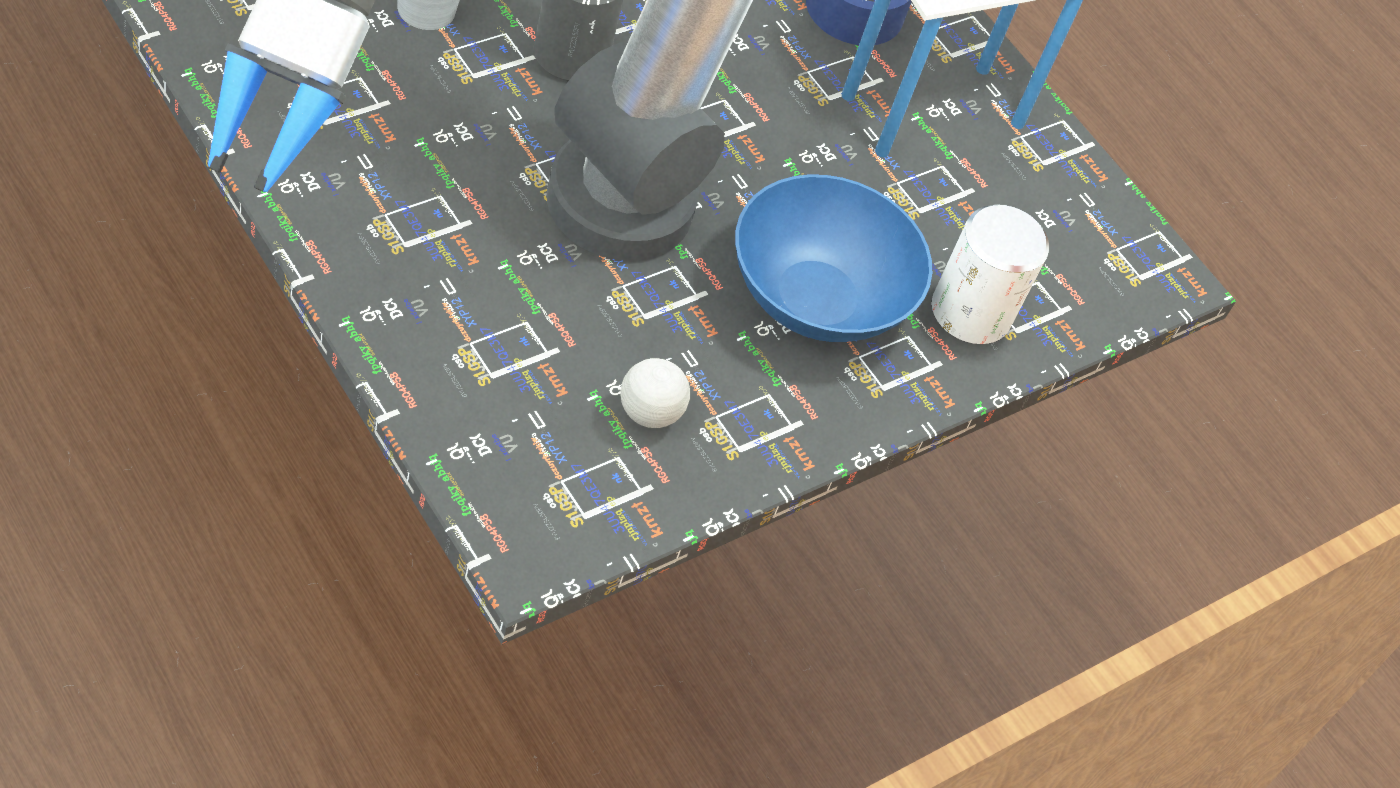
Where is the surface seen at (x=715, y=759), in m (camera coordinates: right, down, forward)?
(0.017, 0.392, 2.308)

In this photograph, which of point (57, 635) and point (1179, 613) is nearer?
point (57, 635)

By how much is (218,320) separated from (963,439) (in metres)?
0.902

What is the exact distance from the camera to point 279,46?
147.9cm

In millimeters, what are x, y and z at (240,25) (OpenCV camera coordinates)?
(-414, -332, 1938)

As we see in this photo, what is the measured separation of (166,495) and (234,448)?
96mm

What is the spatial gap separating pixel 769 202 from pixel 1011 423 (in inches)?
34.22

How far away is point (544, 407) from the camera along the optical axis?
69.26 inches

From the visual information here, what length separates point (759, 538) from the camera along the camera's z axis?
8.151 feet

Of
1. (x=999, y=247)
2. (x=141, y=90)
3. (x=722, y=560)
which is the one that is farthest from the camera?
(x=141, y=90)

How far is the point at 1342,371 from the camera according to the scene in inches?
110.99

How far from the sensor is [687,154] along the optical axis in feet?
5.879

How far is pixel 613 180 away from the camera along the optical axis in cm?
179.9

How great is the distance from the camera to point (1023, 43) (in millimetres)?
3067

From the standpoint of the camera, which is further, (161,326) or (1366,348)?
(1366,348)

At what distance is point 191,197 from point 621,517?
110.7 centimetres

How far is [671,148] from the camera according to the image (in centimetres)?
176.5
